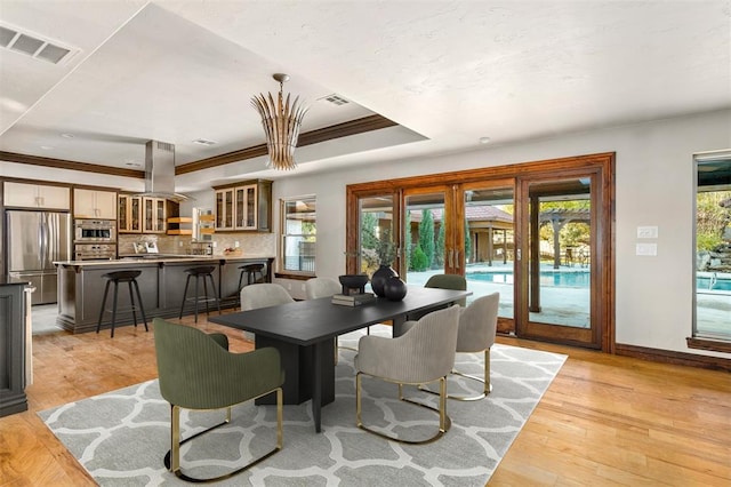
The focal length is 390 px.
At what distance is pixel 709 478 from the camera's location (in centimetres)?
203

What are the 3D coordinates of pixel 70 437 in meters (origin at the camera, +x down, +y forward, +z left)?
(1.19, 2.40, 1.81)

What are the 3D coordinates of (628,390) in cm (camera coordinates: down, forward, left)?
(120, 321, -215)

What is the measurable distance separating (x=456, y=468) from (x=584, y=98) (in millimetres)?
3061

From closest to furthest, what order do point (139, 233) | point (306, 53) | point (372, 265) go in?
1. point (306, 53)
2. point (372, 265)
3. point (139, 233)

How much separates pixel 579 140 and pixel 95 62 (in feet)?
15.8

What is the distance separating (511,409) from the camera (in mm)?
2828

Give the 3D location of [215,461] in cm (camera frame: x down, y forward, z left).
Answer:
(119, 215, 82)

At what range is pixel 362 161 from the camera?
585 centimetres

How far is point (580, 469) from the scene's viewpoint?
2.11 m

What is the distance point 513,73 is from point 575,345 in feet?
10.4

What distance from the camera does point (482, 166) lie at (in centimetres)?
508

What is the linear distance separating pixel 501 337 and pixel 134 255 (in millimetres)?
8172

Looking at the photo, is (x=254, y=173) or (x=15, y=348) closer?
(x=15, y=348)

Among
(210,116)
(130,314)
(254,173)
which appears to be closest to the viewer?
(210,116)

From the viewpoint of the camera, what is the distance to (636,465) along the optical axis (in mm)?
2141

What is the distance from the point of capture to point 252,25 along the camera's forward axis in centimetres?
215

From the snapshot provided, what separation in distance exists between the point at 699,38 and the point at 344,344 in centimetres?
395

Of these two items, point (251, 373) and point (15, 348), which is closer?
point (251, 373)

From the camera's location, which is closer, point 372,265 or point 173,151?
point 372,265

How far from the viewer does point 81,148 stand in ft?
20.8

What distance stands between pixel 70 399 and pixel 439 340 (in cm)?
283

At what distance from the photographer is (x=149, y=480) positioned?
1.97m
